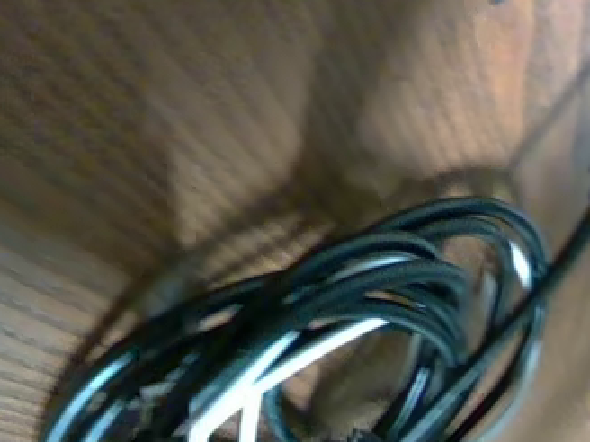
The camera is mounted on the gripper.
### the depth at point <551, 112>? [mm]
Looks like 155 millimetres.

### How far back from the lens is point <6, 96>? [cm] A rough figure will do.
Close to 7 centimetres.

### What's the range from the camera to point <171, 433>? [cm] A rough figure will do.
Maybe 10 centimetres.

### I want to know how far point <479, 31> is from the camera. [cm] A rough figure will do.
That's 12 centimetres.

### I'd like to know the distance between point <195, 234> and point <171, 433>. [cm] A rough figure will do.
The distance is about 4 centimetres.

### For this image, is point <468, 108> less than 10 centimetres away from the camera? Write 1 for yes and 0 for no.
0

